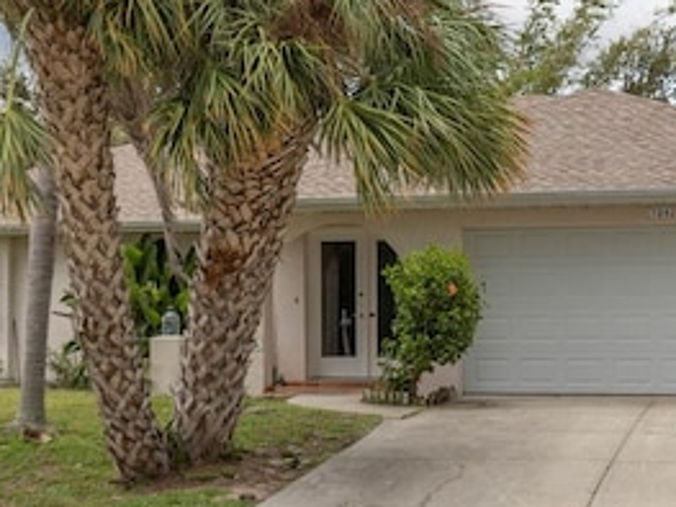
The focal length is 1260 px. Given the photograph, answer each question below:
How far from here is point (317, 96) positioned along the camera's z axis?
32.9 ft

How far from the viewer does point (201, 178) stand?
423 inches

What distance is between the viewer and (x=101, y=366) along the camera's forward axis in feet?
34.1

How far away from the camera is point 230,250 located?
34.7 ft

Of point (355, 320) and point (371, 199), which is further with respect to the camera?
point (355, 320)

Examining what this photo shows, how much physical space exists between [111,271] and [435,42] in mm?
3232

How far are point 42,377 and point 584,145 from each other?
794 centimetres

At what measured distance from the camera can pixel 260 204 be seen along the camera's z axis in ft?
34.7

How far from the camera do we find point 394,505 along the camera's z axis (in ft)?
32.2

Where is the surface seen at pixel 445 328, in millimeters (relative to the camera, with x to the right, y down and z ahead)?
(1217, 837, 14135)

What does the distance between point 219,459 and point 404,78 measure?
372 cm

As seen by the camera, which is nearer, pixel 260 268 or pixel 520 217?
pixel 260 268

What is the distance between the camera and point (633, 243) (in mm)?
15574

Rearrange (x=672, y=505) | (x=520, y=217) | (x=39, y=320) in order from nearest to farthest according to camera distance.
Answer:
(x=672, y=505) < (x=39, y=320) < (x=520, y=217)

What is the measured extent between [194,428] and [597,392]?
6.37m

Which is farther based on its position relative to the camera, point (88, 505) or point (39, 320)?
point (39, 320)

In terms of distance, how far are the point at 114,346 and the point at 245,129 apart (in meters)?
2.17

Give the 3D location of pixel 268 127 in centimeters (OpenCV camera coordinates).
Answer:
(-53, -97, 971)

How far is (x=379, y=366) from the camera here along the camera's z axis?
16277 millimetres

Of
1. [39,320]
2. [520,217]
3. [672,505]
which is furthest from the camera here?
[520,217]

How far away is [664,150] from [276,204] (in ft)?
24.0

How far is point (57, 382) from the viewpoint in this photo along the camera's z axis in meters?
17.6

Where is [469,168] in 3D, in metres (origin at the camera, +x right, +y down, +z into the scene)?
(1.13, -0.73, 10.77)
